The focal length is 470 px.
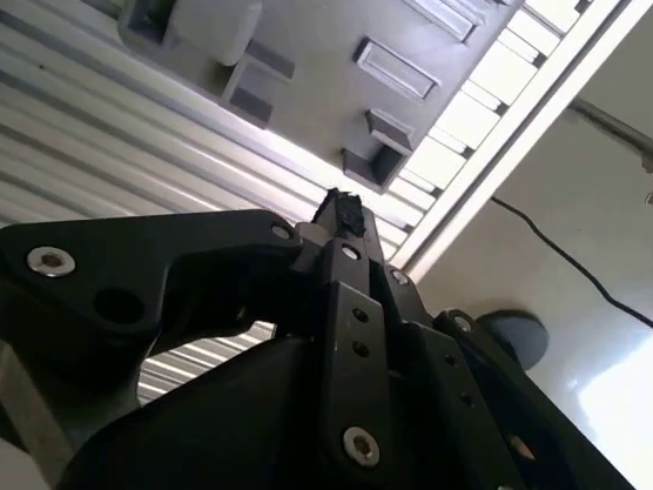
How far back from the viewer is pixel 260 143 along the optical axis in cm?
35.1

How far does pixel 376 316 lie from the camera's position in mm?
95

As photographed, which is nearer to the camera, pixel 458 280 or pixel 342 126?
pixel 342 126

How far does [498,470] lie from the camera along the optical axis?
0.227 ft

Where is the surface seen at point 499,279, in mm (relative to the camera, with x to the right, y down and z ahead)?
(536, 105, 1429)

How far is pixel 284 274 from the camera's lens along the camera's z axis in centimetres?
10.9

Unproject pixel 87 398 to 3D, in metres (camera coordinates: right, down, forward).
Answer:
(-0.035, 0.022, 0.068)

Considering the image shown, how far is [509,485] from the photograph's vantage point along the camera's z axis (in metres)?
0.067

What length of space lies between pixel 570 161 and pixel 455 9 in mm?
1099

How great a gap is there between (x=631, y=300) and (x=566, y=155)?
24.26 inches

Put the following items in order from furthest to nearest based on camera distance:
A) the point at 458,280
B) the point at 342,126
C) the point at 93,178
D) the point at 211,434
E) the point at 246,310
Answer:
1. the point at 458,280
2. the point at 93,178
3. the point at 342,126
4. the point at 246,310
5. the point at 211,434

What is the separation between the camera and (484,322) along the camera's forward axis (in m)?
1.475

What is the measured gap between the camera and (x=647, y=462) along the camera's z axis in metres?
2.007

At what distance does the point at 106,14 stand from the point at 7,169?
0.493 ft

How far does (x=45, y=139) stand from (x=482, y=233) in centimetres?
119.3

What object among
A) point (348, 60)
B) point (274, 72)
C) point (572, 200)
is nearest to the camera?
point (274, 72)

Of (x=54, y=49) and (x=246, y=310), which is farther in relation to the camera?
(x=54, y=49)

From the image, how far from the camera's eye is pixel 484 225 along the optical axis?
132.3 cm

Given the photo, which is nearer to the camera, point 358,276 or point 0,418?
point 0,418

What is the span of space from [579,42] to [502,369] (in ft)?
0.985

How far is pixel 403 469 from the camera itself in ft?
0.235

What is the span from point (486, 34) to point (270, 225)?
26.0 cm

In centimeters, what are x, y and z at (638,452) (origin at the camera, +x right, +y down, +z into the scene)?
(133.7, 89.1, 197.1)
